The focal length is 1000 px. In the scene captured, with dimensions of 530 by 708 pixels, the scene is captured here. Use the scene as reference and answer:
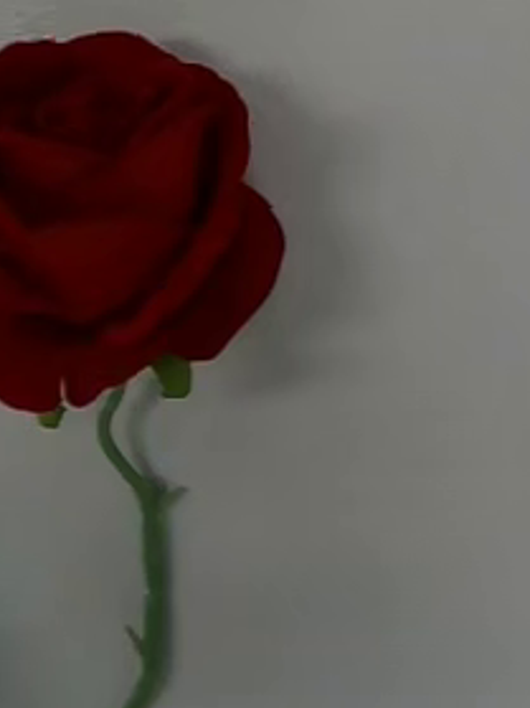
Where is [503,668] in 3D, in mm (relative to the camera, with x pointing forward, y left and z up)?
(302, -70, -91)

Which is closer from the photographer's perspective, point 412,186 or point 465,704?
point 412,186

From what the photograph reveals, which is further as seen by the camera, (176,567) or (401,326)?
(176,567)

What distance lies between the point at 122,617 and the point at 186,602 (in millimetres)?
28

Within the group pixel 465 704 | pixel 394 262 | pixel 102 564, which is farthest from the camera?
pixel 102 564

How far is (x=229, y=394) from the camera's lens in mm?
299

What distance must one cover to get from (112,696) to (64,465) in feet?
0.302

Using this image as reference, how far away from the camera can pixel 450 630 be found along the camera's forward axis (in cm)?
30.4

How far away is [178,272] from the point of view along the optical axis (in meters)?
0.234

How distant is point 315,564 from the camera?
1.027 feet

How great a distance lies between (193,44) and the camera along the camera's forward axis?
0.257 meters

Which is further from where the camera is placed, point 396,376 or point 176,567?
point 176,567

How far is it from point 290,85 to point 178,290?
63 millimetres

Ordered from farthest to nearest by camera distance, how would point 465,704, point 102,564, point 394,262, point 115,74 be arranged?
point 102,564
point 465,704
point 394,262
point 115,74

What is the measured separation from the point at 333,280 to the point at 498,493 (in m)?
0.074

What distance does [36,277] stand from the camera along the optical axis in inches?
9.11

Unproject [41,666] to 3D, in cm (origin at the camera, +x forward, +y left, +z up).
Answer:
(38.2, 8.0, -11.0)

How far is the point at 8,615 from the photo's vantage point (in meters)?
0.378

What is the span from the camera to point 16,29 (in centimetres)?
27.6

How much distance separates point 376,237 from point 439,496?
0.077 m

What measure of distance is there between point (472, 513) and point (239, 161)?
0.121 meters

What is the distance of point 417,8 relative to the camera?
0.755ft

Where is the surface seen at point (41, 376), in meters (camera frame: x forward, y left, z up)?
(0.241, 0.052, -0.005)
